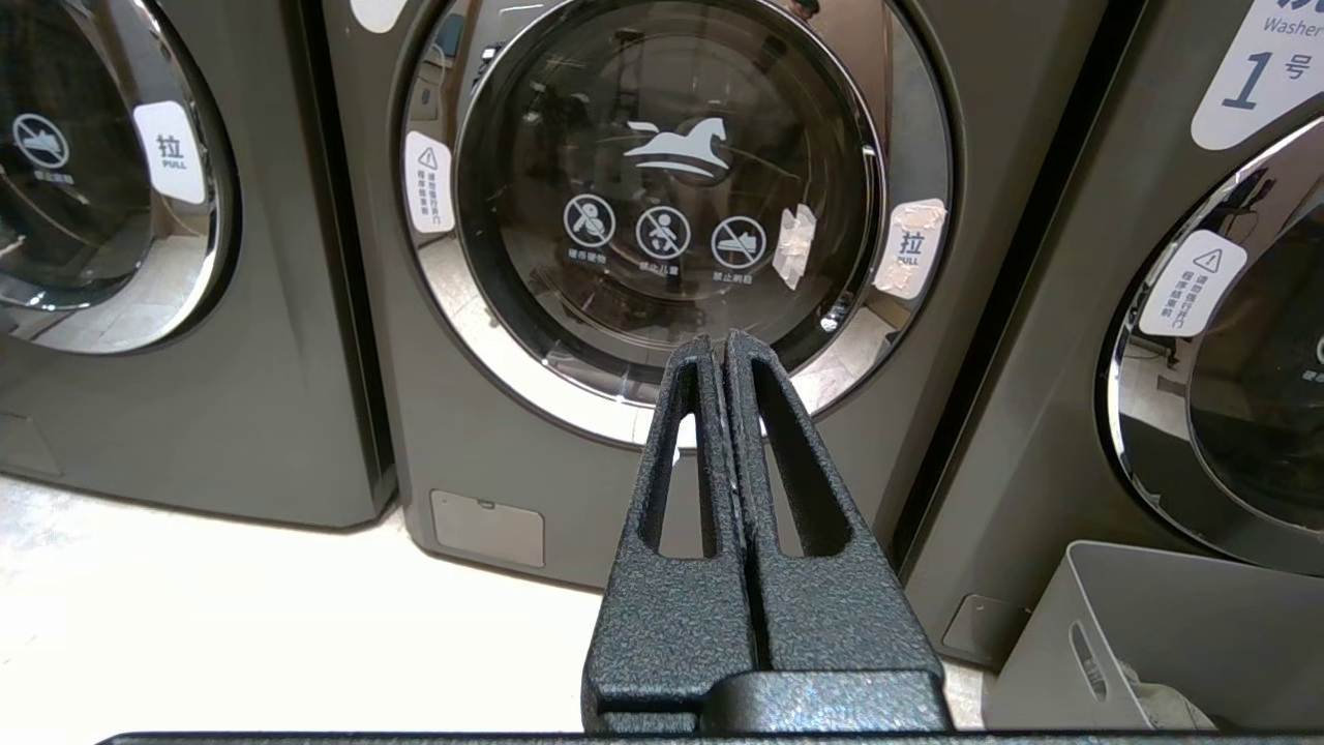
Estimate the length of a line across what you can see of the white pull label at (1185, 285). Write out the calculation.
Real size ≈ 6.2 cm
Endpoints: (1162, 271), (1217, 305)
Size in pixels = √((1217 - 1162)² + (305 - 271)²) = 65 px
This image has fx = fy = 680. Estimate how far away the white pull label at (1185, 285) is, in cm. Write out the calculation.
Depth = focal length × real size / size in pixels = 680 × 6.2 / 65 = 64.9 cm
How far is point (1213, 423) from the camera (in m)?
0.689
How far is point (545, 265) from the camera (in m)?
0.736
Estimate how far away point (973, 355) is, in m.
0.778
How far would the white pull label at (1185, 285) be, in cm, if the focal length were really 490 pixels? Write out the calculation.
Depth = focal length × real size / size in pixels = 490 × 6.2 / 65 = 46.7 cm
